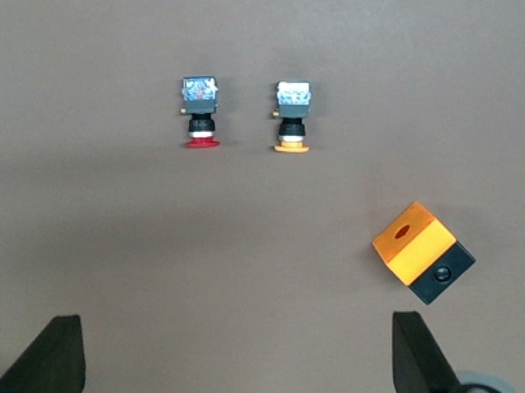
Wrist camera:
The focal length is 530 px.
### If the image were rotated 180 degrees in its own plane, which side of the red-capped button at pixel x=200, y=113 would the orange-and-black cube at pixel x=422, y=252 be on, left or right?
A: right B: left
B

### Which direction, right or left, should a viewer glance to move from the orange-and-black cube at pixel x=422, y=252 over to the red-capped button at pixel x=200, y=113 in this picture?
A: left B: right
A

